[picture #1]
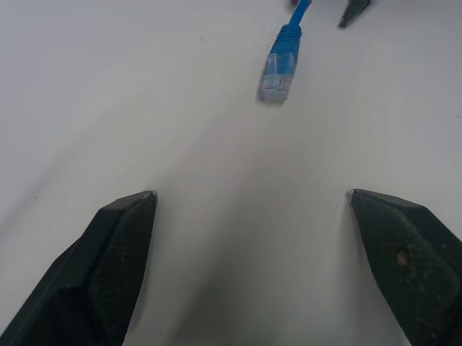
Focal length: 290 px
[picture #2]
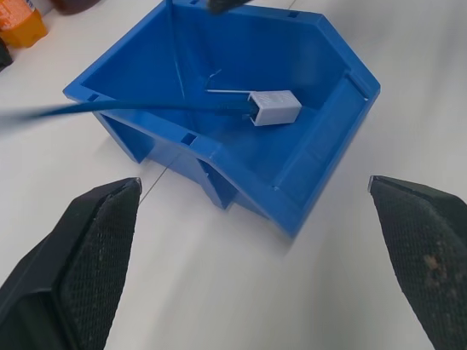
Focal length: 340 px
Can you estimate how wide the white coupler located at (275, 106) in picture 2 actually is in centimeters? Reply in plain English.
Something like 3.2 centimeters.
